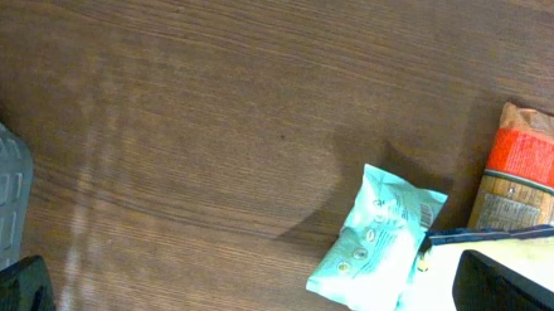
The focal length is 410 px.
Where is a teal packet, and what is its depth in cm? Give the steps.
Position in the image: (361, 275)
Edges: (355, 310), (407, 182)
Span in the image = √((407 - 355)² + (310 - 182)²) = 138 px
Actual span ≈ 11.8 cm
Depth = focal length × actual span / span in the image = 410 × 11.8 / 138 = 35.1 cm
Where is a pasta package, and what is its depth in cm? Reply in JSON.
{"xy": [544, 149], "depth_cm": 35.5}
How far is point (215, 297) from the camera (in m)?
0.368
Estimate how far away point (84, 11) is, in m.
0.377
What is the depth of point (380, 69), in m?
0.389
